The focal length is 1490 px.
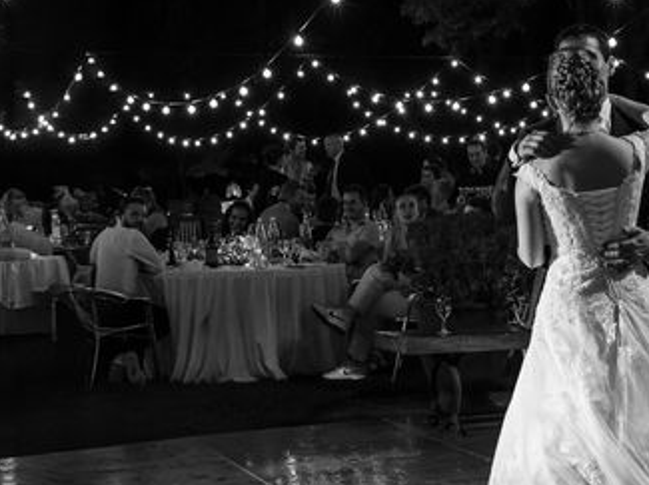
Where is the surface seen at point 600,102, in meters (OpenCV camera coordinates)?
(0.85, -0.43, 4.58)

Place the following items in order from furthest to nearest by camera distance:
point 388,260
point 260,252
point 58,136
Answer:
point 58,136
point 260,252
point 388,260

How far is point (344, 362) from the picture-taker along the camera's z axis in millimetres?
10216

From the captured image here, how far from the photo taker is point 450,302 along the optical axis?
25.1 feet

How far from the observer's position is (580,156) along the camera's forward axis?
15.0ft

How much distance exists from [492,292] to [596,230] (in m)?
3.10

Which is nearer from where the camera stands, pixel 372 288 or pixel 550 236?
pixel 550 236

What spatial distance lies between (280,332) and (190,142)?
56.5 ft

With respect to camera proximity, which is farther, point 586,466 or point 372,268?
point 372,268

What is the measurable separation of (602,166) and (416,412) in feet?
13.2

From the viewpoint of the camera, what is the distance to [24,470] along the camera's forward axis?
273 inches

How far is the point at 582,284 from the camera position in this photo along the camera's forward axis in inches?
182

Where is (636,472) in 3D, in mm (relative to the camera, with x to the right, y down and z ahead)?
(897, 661, 4251)

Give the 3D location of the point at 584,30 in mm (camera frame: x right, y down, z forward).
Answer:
(807, -658, 4612)

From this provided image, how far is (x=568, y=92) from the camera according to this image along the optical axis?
4.58 meters

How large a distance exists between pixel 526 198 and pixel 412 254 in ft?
10.1

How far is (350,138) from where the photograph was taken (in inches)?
1073

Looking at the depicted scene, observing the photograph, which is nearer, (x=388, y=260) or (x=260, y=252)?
(x=388, y=260)

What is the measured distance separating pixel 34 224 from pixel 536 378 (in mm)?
11409

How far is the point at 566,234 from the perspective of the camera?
15.3ft

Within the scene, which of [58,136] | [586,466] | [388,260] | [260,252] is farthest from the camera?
[58,136]

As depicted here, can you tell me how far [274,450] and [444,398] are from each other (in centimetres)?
103

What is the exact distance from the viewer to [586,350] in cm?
453
